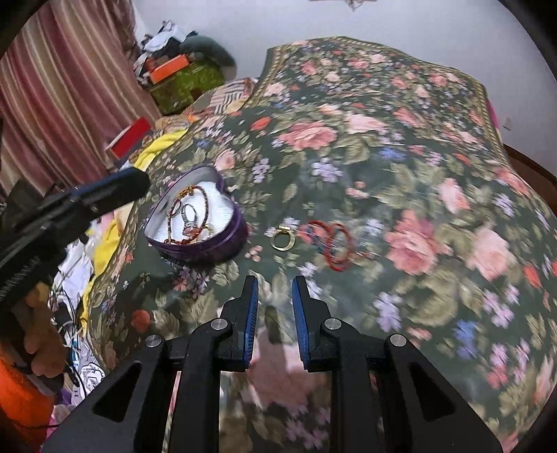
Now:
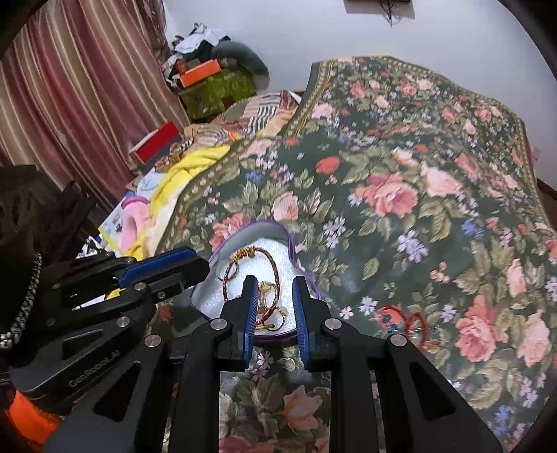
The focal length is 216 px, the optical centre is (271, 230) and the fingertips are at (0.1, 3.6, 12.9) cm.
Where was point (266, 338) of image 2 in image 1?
[197, 252]
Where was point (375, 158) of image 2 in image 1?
[302, 112]
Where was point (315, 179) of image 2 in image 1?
[250, 136]
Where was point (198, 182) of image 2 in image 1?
[161, 157]
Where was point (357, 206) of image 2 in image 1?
[278, 148]
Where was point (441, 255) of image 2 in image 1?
[357, 176]
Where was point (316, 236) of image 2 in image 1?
[247, 176]
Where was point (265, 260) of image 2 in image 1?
[201, 195]
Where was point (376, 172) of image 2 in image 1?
[299, 122]
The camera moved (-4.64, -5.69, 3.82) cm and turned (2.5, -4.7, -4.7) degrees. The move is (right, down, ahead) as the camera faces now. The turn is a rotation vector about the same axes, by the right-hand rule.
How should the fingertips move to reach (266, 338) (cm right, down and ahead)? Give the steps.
In image 1: (197, 252)
Lens distortion: too large to triangulate
Estimated depth ≈ 13.6 cm
Right of the camera ≈ -0.4 cm
Down from the camera ≈ 7.5 cm
Offset = (right, down, depth) - fingertips = (-0.4, 7.5, 13.6) - (0.1, 3.6, 12.9) = (-0.5, 3.9, 0.7) cm
Between the fingers? no
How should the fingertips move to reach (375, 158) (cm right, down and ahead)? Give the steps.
In image 1: (302, 112)
Lens distortion: too large to triangulate
Estimated depth ≈ 21.5 cm
Right of the camera ≈ 11.9 cm
Down from the camera ≈ -8.2 cm
Offset = (right, down, depth) - fingertips = (11.9, -8.2, 21.5) - (0.1, 3.6, 12.9) = (11.8, -11.8, 8.6) cm
Between the fingers? no
